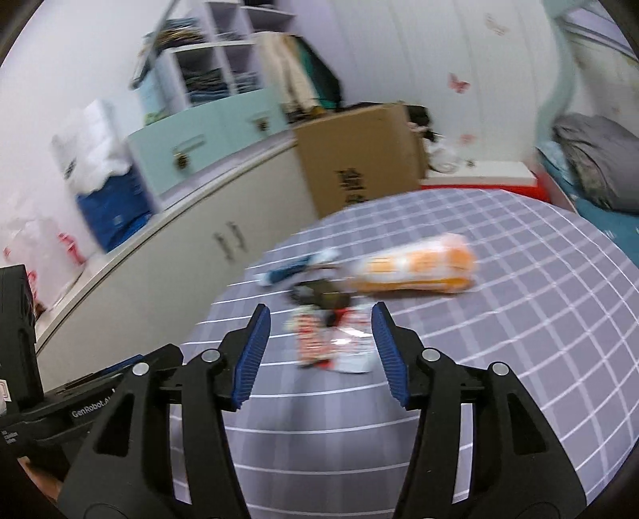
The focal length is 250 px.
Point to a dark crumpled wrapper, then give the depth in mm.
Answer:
[320, 296], 232 mm

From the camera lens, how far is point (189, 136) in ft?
2.375

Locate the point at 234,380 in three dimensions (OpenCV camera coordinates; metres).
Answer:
(-0.028, 0.044, 0.068)

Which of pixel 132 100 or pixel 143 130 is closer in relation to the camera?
pixel 143 130

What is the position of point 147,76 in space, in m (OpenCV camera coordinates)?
(-0.656, -0.638, 0.589)

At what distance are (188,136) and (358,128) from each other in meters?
0.629

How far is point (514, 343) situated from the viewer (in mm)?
138

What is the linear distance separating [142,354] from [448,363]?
0.779 metres

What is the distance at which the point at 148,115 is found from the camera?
0.761 meters

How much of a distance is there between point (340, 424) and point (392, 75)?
163.4cm

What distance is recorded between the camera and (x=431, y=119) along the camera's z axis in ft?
4.155

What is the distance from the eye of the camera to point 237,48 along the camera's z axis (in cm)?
85.7

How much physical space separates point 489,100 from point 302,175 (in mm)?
1201

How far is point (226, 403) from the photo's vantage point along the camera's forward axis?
6.2 cm

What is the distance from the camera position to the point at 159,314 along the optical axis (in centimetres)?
59.4

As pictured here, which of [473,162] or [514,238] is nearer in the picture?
[514,238]

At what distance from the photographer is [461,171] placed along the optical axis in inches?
46.10

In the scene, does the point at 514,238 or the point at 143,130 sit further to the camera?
the point at 143,130
